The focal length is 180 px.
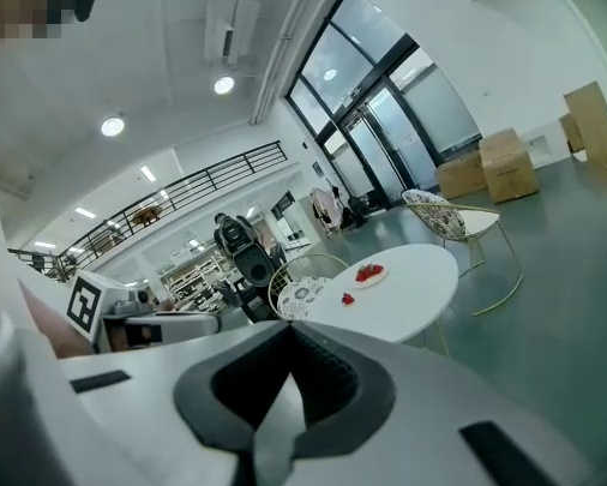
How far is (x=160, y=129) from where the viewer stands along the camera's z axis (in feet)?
12.166

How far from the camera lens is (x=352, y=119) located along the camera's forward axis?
374.8 centimetres

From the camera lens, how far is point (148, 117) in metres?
3.310

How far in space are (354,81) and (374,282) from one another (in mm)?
4457

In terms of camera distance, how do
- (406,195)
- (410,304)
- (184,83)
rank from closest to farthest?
(410,304) < (406,195) < (184,83)

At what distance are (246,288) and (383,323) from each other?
7.302 feet

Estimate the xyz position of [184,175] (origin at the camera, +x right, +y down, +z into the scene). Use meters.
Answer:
(-3.334, -1.872, 4.331)

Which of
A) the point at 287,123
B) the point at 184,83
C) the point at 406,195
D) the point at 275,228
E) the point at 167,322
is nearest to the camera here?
the point at 167,322

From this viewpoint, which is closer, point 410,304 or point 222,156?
point 410,304

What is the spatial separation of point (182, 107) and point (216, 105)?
3.333 ft

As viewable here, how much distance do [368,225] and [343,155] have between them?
200.2 cm

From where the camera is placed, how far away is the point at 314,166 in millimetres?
5073

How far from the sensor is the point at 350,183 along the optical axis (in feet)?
16.175

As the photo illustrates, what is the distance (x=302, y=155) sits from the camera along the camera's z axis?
16.979 feet

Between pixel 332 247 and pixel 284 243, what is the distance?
2134mm

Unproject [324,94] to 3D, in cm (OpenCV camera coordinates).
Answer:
(57.3, -375.5, 381.1)

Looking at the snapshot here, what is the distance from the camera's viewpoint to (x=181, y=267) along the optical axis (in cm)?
427.1

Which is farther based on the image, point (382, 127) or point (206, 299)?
point (206, 299)

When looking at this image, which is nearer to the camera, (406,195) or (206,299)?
(406,195)

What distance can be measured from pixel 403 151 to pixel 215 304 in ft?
18.713

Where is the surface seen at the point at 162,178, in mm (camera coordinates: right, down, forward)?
(-4047, -1848, 4232)

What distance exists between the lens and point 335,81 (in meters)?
3.353

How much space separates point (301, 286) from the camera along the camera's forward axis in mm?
1206
